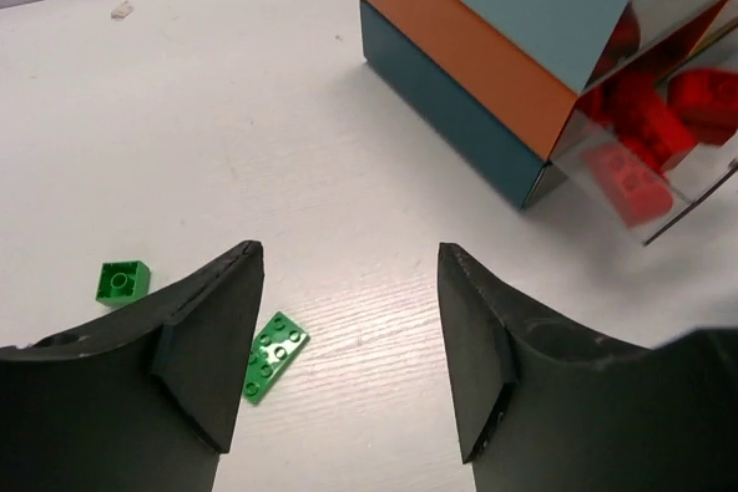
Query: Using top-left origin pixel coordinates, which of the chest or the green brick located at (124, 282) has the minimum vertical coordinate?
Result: the chest
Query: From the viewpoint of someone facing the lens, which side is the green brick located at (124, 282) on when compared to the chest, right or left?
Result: right
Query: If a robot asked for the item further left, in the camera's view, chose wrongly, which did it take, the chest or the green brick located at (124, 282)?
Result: the chest
